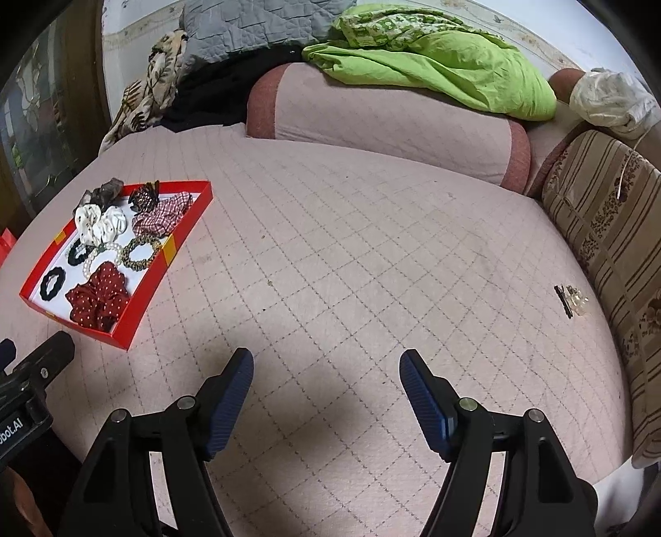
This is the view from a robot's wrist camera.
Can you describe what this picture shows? A two-fingered gripper is held over a pale pink quilted sofa with hair accessories in a shallow box on the left, a hair clip on the right, and cushions and fabrics along the back.
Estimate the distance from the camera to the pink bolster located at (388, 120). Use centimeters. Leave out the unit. 50.0
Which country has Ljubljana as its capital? Slovenia
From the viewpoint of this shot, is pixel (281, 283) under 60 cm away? Yes
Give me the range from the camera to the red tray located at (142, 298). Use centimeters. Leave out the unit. 20.5
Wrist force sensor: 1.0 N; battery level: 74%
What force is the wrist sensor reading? 1.0 N
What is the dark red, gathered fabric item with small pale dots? It looks like a hair scrunchie.
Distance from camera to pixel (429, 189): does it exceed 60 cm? No
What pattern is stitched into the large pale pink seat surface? It has a diamond-shaped grid of stitched lines.
